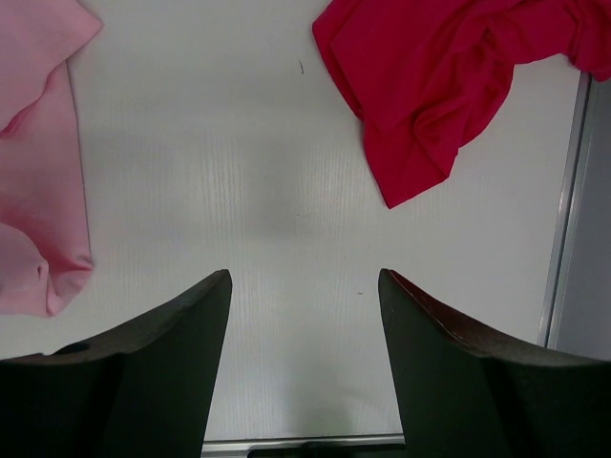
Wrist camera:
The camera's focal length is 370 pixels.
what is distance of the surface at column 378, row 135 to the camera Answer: approximately 36.7 centimeters
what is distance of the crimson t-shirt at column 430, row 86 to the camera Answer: approximately 33.8 centimeters
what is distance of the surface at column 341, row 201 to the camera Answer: approximately 38.9 centimeters
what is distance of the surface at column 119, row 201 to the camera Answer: approximately 36.8 centimeters
